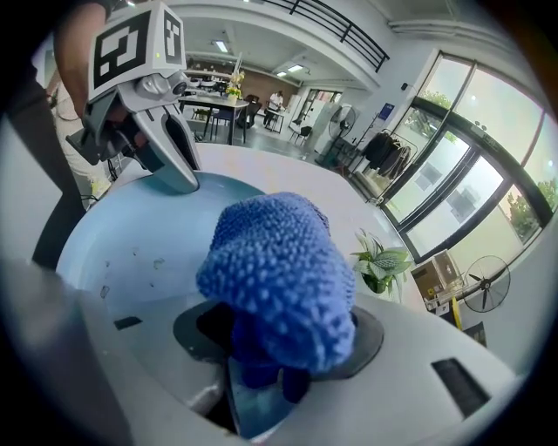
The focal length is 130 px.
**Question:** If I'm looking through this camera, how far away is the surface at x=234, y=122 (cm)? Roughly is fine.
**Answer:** Roughly 105 cm

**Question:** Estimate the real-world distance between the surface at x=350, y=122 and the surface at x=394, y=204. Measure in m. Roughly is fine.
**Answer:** Roughly 2.54 m

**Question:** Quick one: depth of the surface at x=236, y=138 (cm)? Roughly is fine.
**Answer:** Roughly 237 cm

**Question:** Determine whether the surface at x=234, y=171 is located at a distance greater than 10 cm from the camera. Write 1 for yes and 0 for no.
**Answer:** 1

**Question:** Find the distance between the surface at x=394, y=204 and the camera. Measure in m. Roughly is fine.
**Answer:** Roughly 2.39 m

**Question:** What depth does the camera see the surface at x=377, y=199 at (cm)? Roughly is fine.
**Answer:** Roughly 250 cm

